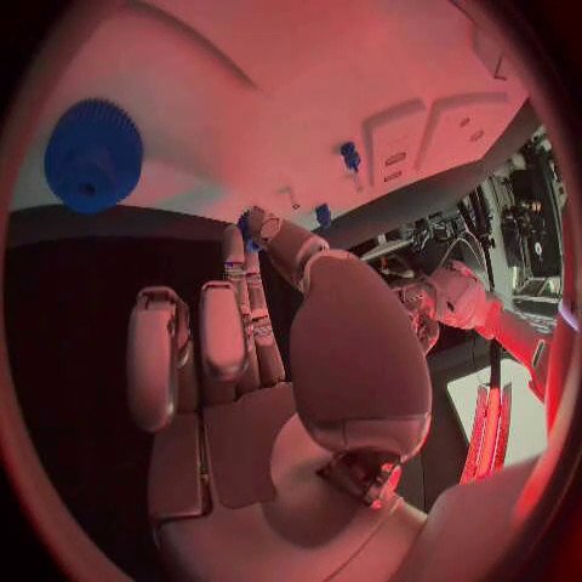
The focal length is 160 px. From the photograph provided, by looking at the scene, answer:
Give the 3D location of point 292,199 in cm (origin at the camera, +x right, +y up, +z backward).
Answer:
(0.7, 8.7, -18.2)

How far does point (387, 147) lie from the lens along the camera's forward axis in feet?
0.37

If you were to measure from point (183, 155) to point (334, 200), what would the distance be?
19.3 cm

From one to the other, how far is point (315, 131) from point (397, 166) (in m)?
0.12

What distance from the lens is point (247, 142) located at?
9.2 cm

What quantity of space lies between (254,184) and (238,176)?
0.066 feet

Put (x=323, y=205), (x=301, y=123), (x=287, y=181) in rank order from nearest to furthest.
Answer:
(x=301, y=123) → (x=287, y=181) → (x=323, y=205)

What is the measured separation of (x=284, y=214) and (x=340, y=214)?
4.62 inches

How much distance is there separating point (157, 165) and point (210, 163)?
0.123 ft

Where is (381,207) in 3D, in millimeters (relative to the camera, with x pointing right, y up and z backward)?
(193, 137, -286)

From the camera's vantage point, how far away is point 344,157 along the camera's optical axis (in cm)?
12.1

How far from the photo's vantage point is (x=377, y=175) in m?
0.16

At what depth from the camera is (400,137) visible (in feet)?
0.33

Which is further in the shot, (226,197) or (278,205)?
(278,205)

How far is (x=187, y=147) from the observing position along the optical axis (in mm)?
76

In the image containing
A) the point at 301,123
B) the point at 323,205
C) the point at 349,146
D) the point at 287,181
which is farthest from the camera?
the point at 323,205

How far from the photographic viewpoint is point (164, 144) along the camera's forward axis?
66 millimetres

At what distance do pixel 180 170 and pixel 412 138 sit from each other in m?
0.20

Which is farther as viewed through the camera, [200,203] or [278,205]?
[278,205]

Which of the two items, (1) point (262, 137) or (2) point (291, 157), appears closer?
(1) point (262, 137)

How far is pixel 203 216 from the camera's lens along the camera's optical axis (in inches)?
5.92

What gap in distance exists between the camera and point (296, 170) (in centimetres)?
13.6

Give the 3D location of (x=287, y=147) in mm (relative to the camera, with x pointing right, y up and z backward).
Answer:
(1, 88, -107)
